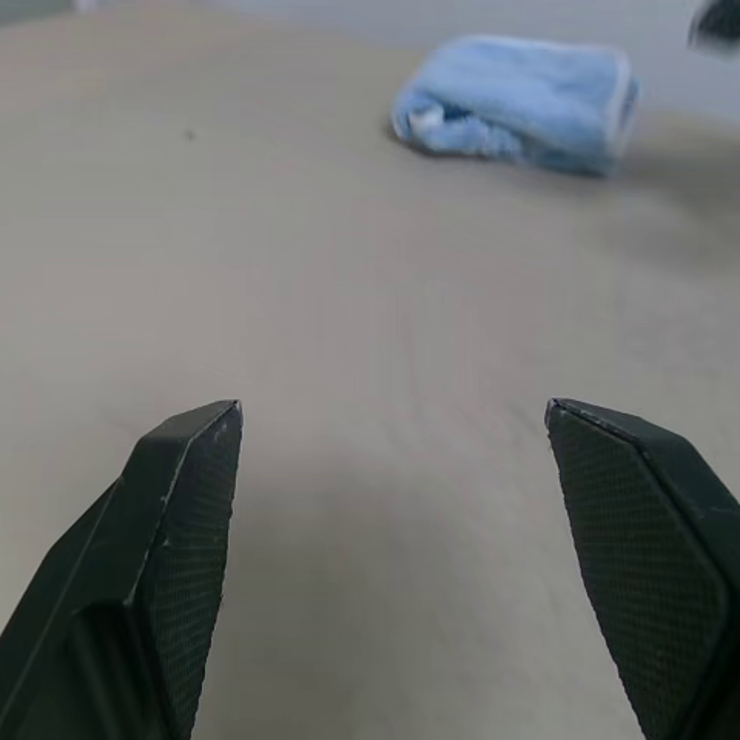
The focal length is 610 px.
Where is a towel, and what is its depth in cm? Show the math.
Position in the image: (520, 100)
Endpoints: (408, 84), (632, 116)
Apparent size = sqrt((632 - 408)^2 + (116 - 84)^2) = 226 px
Actual size: about 14.2 cm
Distance from the camera = focal length * actual size / apparent size = 610 * 14.2 / 226 = 38.3 cm
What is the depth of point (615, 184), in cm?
37.2
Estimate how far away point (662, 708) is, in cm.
6.8
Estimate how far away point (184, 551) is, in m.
0.071
